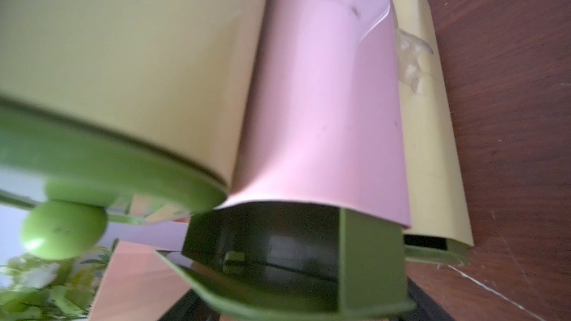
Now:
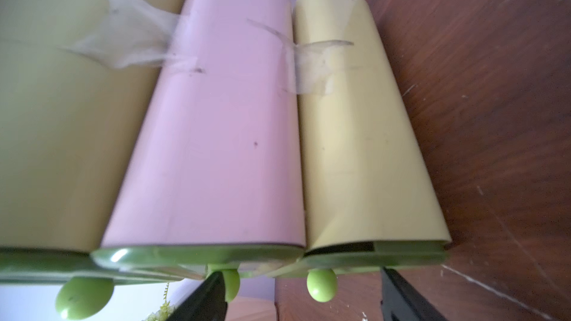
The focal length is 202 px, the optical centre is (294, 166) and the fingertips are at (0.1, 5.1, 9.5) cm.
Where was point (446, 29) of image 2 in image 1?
[501, 82]
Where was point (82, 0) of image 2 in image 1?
out of view
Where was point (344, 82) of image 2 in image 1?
[431, 88]
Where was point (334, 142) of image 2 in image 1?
[426, 143]
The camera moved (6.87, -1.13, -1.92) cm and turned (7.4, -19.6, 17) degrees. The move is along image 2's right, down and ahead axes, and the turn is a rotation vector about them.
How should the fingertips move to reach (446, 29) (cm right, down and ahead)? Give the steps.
Match in image 1: (501, 82)
Lens distortion: small
Corrected for the turn = (501, 82) rotated by (-7.4, 19.6, -17) degrees = (634, -20)
Disparity in x = 634 − 446 = 188 px
Pixels from centre = 634 − 294 = 340 px
Depth = (focal length × move right − pixels from centre × move ahead) ÷ disparity = (202 × 6.87 − 340 × (-1.92)) ÷ 188 = (1387.74 − (-652.8)) ÷ 188 = 2040.54 ÷ 188 = 10.9 cm
Right of the camera ≈ 8.2 cm
Down from the camera ≈ -6.9 cm
Offset = (right, down, depth) − fingertips = (8.2, -6.9, 10.9) − (0.1, 5.1, 9.5) = (8.1, -12.0, 1.4) cm
Is that point where the fingertips would close? no
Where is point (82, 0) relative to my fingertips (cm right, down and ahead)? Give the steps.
Match in image 1: out of view, so can't triangulate
Depth by eye ≈ 8.8 cm
Right of the camera ≈ -9.3 cm
Down from the camera ≈ -6.8 cm
Offset = (right, down, depth) − fingertips = (-9.3, -6.8, 8.8) − (0.1, 5.1, 9.5) = (-9.4, -11.9, -0.7) cm
Is that point where the fingertips would close? no
